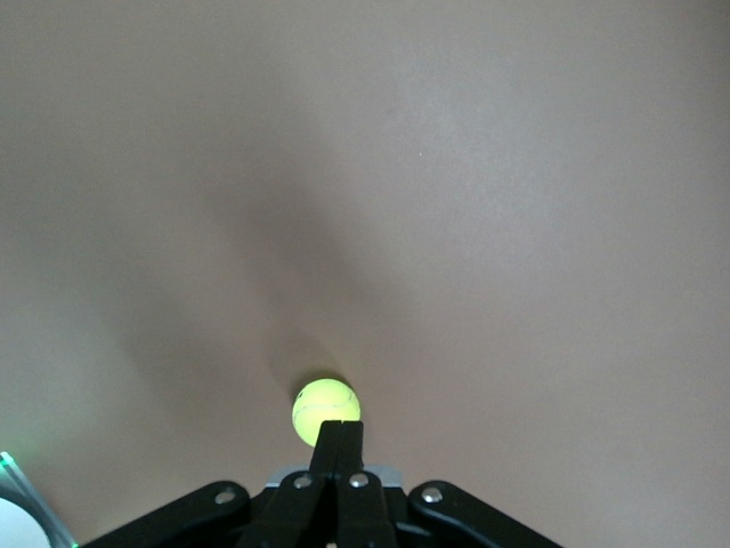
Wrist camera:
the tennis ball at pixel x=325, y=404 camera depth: 40.9 centimeters
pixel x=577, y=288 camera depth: 41.9 centimeters
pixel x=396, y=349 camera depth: 44.6 centimeters
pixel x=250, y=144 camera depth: 40.5 centimeters
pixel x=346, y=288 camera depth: 43.3 centimeters
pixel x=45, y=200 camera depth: 43.0 centimeters
